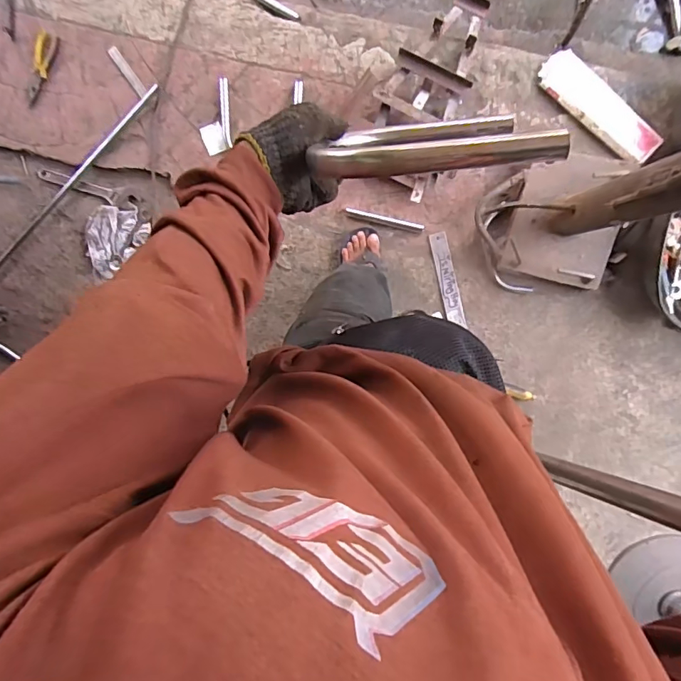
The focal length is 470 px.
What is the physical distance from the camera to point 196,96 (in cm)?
122.9

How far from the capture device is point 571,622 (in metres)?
0.20

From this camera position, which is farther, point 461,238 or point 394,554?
point 461,238

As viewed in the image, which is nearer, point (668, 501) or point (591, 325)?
point (668, 501)

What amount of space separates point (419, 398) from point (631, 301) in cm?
108.7

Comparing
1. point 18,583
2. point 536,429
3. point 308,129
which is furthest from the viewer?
point 536,429

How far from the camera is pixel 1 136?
4.290ft

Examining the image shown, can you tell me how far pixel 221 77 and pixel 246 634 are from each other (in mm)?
1354

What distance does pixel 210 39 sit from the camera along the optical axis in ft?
3.99

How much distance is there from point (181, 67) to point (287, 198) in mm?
1040

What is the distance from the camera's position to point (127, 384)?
22.0 cm

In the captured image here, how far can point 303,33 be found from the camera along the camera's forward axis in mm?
1193

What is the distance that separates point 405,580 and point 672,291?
1.29 meters

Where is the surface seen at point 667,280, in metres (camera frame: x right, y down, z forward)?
(0.806, -0.148, 1.162)

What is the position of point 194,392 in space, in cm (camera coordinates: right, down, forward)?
(-8.7, 3.1, 28.2)

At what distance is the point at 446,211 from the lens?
48.26 inches

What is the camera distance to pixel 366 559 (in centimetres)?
15.6

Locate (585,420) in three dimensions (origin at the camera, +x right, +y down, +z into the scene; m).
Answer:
(0.648, 0.212, 1.248)

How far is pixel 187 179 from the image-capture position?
37.1cm

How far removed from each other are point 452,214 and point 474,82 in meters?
0.32

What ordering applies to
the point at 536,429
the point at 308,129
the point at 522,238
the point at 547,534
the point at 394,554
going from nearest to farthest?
the point at 394,554
the point at 547,534
the point at 308,129
the point at 522,238
the point at 536,429

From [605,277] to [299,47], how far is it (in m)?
0.97

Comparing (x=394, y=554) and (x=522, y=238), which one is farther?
(x=522, y=238)
